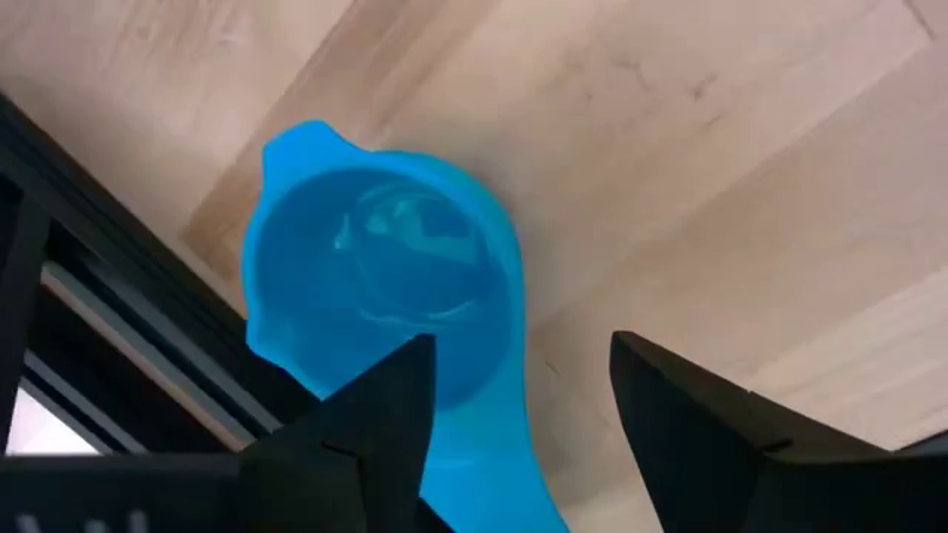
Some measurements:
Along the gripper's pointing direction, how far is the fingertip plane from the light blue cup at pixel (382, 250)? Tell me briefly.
Something like 0.036 m.
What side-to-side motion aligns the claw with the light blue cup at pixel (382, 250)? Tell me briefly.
From here, 0.038 m to the left.
